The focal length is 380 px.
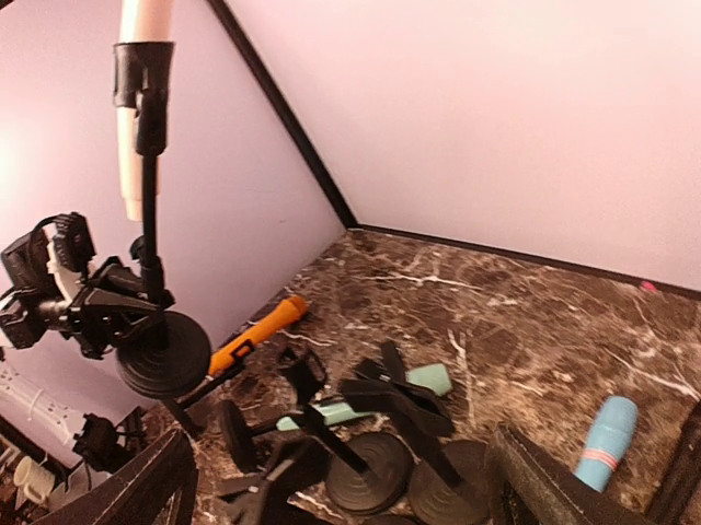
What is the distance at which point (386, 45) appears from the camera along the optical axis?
510 mm

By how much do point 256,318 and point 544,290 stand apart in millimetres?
600

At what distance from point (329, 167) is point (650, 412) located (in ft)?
2.706

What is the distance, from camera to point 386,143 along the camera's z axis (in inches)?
27.09

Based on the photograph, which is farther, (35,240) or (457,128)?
(457,128)

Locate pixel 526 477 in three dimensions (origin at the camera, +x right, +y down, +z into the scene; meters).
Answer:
(0.044, 0.051, 0.071)

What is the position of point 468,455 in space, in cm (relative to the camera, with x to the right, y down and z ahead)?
(13.7, 20.6, 35.0)

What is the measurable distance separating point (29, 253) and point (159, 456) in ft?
1.213

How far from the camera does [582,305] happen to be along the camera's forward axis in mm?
433

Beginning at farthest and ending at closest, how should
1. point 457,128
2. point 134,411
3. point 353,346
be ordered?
point 134,411
point 353,346
point 457,128

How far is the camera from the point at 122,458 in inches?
21.88

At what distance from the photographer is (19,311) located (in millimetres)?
328

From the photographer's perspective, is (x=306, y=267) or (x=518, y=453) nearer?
(x=518, y=453)

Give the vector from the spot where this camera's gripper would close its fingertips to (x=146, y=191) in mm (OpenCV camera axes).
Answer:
(-137, -102, 144)

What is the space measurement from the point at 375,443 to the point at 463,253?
1.238 ft

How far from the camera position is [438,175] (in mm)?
637

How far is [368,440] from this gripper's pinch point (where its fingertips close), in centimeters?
37.6

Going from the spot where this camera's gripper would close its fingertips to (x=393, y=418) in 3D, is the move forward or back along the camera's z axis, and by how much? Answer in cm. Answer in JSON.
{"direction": "forward", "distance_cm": 15.6}

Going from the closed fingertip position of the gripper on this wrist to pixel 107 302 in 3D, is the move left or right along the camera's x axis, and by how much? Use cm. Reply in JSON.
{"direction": "left", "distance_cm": 21.9}

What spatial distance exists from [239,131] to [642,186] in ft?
2.584

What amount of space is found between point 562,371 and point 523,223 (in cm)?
26.2

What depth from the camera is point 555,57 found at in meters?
0.335

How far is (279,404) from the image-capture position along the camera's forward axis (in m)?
0.577

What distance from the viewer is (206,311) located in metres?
0.841

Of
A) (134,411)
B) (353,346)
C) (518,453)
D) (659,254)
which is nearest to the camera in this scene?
(518,453)

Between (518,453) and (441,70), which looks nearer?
(518,453)

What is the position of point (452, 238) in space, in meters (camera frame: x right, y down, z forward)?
(0.227, -0.050, 0.735)
